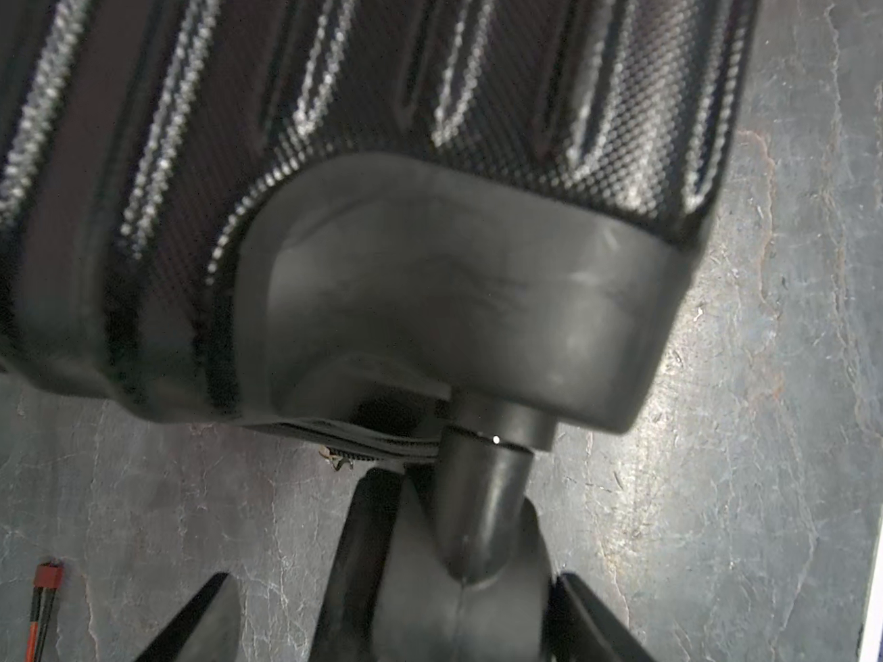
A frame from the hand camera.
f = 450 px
Q1. can u tell if the caster wheel @ (460, 625) is left or right of gripper
A1. Right.

